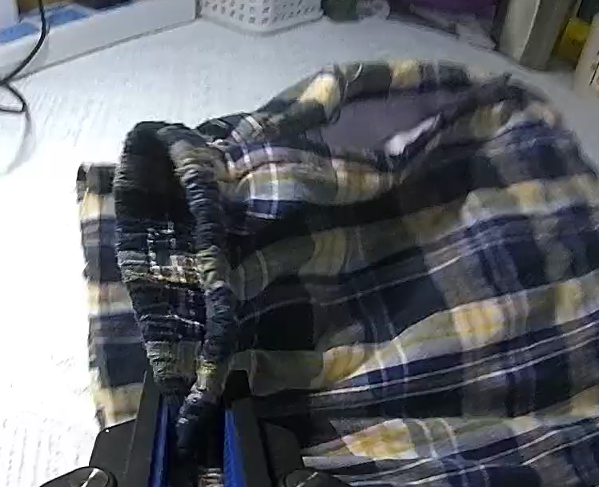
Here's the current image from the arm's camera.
| foreground pick, the surface at (239, 401) vs the surface at (403, 287) | The surface at (239, 401) |
| foreground pick, the surface at (189, 388) vs the surface at (556, 295) | The surface at (189, 388) |
| foreground pick, the surface at (354, 200) vs the surface at (235, 28) | The surface at (354, 200) |
| depth of the surface at (126, 61) | 31.7 centimetres |
| 3D dist the surface at (126, 61) to the surface at (556, 295) | 30.1 centimetres |
| the surface at (403, 287) ↔ the surface at (189, 388) distance | 8.0 centimetres |
| 3D distance between the surface at (235, 28) and the surface at (354, 200) | 28.7 centimetres |
